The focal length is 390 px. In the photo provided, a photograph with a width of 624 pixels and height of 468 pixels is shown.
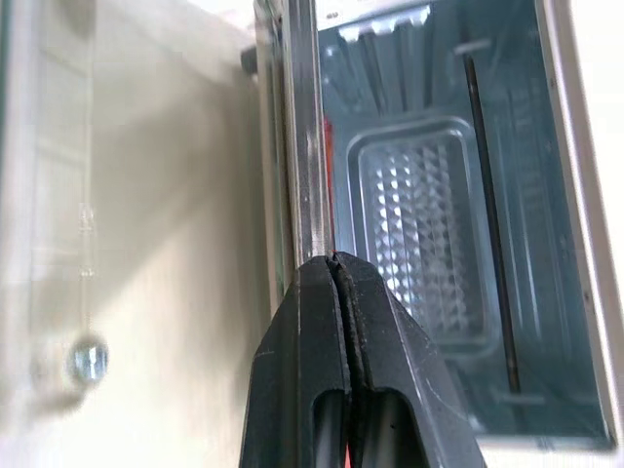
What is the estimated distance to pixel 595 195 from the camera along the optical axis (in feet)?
0.58

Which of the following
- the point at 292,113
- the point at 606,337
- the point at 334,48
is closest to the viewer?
the point at 292,113

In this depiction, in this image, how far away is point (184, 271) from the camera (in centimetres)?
19.2

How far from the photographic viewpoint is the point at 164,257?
0.18 metres

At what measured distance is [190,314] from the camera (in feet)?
0.62

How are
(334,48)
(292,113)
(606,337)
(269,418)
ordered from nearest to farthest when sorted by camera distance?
(269,418) → (292,113) → (606,337) → (334,48)

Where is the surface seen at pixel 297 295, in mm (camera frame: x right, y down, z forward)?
(-2, 12, 71)

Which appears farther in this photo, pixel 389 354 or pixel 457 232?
pixel 457 232

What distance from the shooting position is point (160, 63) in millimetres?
199

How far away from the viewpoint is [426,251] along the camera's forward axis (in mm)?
322

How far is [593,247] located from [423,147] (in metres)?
0.18

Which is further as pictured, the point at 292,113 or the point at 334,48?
the point at 334,48

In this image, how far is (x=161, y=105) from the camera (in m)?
0.20

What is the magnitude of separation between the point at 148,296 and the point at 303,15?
12.7 centimetres

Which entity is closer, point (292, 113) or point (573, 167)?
point (292, 113)

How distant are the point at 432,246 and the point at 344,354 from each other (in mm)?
277

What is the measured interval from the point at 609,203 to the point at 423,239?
0.16m

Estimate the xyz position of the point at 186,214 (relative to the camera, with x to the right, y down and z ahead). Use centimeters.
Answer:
(-6.2, -1.0, 19.9)

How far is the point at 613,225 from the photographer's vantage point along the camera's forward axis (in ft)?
0.56

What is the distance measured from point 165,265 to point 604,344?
0.679 ft

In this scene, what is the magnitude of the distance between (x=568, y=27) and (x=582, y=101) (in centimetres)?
3.7

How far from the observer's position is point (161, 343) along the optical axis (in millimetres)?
169

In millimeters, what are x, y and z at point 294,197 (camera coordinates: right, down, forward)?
(-3, -10, 104)
